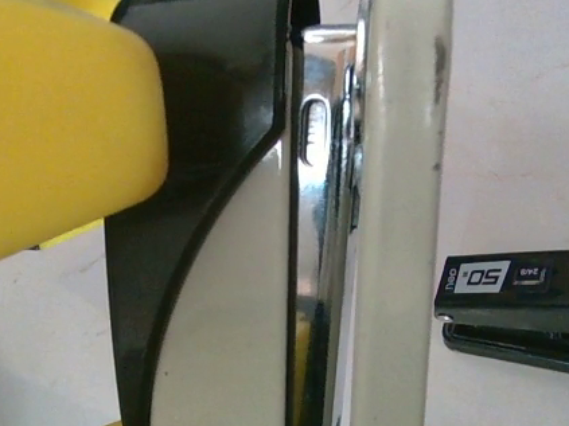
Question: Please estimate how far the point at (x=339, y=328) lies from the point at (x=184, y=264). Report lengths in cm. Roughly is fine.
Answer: About 2 cm.

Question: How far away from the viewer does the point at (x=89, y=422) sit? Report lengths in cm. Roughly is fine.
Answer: I'd say 30 cm.

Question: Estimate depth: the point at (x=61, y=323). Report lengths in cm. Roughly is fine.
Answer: Depth: 37 cm.

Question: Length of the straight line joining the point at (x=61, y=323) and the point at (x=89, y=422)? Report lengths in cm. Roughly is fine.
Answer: Somewhere around 9 cm.

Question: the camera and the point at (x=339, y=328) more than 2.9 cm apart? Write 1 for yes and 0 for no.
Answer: 1

